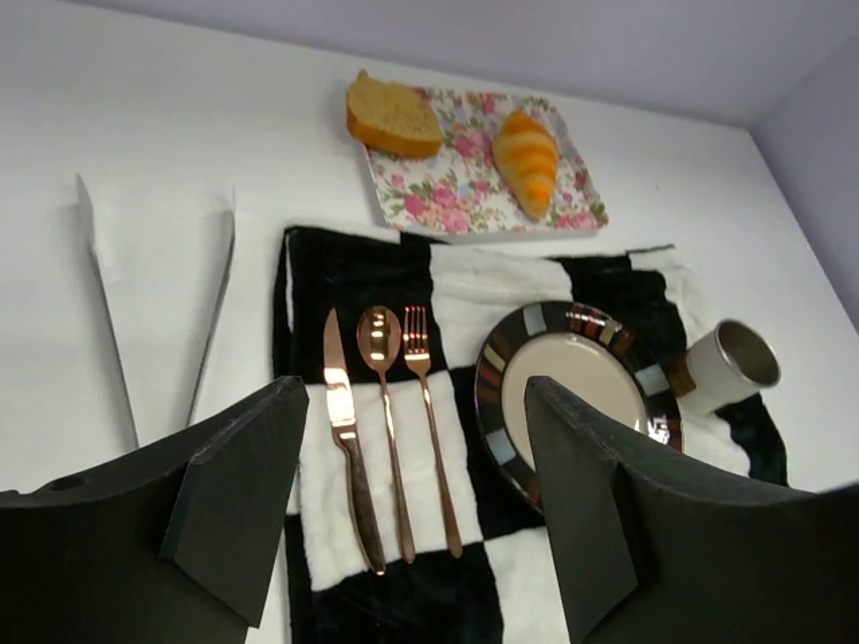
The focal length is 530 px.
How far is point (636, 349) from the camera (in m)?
0.538
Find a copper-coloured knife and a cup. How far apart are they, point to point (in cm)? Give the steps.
Copper-coloured knife: pixel (341, 405), depth ≈ 42.4 cm
Cup: pixel (732, 362), depth ≈ 53.0 cm
Difference in the image plane ≈ 37.9 cm
Depth difference = 53.0 - 42.4 = 10.6 cm
Distance = √(difference in the image plane² + depth difference²) = √(37.9² + 10.6²) = 39.4 cm
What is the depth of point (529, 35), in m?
0.667
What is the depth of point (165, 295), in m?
0.425
